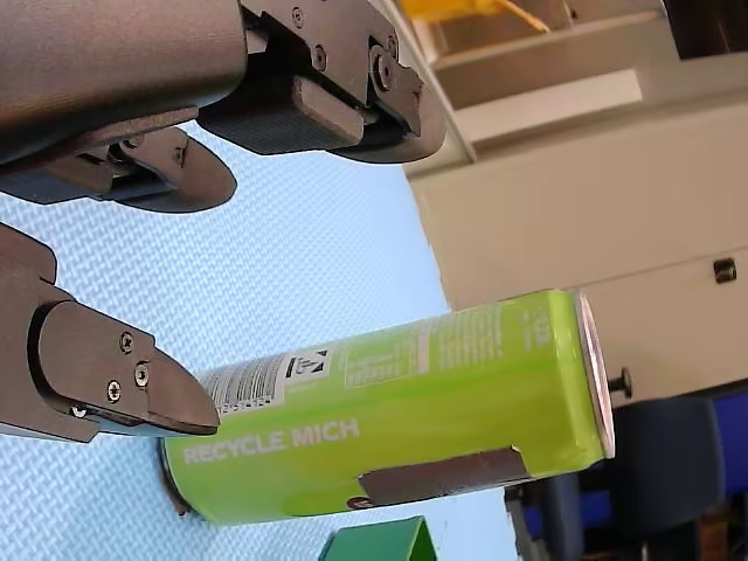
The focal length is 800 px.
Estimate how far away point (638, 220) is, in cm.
226.2
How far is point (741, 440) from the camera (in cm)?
225.3
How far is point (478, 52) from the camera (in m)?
2.36
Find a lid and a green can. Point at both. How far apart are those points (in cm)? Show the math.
Lid: pixel (590, 341), depth ≈ 21.9 cm
Green can: pixel (486, 396), depth ≈ 21.3 cm
Gap across the image ≈ 3.6 cm
Depth gap = 21.9 - 21.3 = 0.6 cm
Distance = √(gap across the image² + depth gap²) = √(3.6² + 0.6²) = 3.6 cm
